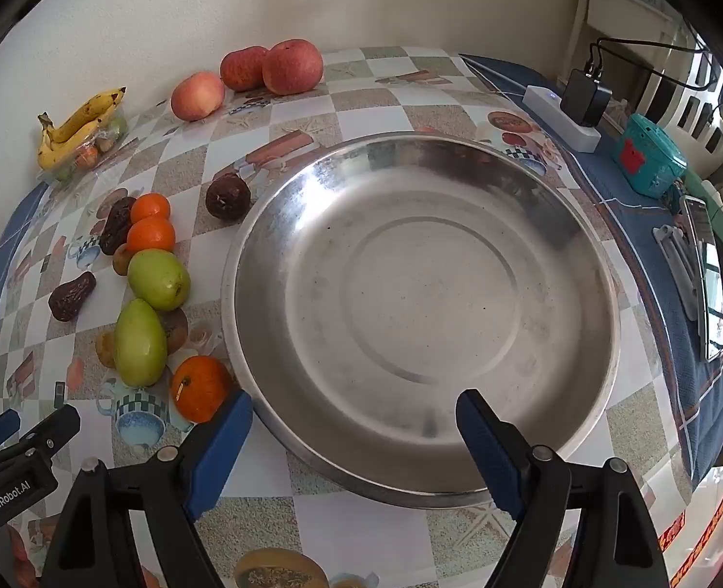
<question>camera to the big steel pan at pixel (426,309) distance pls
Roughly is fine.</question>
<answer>17 centimetres</answer>
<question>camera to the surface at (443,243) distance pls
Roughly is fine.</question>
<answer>20 centimetres</answer>
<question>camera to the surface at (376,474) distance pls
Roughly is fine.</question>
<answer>11 centimetres</answer>
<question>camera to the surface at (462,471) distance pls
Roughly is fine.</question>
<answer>12 centimetres</answer>
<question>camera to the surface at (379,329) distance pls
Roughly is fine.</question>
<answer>17 centimetres</answer>
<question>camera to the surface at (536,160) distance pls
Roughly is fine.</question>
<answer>23 centimetres</answer>
